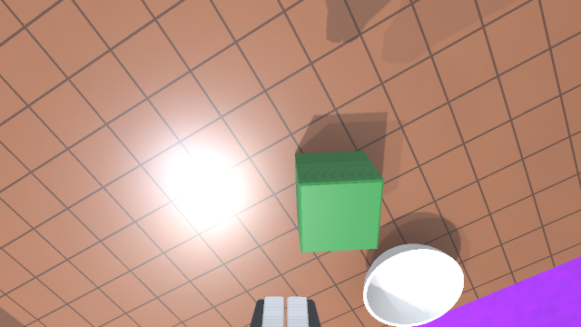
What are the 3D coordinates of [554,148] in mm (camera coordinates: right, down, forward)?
(213, -12, 256)

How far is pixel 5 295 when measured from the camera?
0.962ft

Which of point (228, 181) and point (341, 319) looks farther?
point (341, 319)

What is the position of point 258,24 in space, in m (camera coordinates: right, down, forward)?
(-0.022, -0.093, 0.212)

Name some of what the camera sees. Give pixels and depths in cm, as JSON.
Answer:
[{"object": "cube", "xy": [338, 201], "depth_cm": 20.5}, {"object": "bowl", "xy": [412, 285], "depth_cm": 30.1}]

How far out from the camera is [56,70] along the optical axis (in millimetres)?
218

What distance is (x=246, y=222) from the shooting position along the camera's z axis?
10.71 inches

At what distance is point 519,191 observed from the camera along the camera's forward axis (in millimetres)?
270

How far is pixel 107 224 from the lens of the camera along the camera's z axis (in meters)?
0.268

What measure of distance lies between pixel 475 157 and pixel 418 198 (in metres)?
0.055

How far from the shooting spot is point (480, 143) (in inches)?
9.89

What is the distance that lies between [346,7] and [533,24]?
131mm

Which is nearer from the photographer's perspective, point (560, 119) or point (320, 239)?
point (320, 239)

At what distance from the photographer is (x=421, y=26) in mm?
216

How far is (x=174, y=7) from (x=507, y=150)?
270 millimetres

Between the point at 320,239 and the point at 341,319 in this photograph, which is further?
the point at 341,319

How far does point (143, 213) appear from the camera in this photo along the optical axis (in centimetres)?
26.5

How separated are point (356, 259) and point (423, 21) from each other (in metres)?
0.202
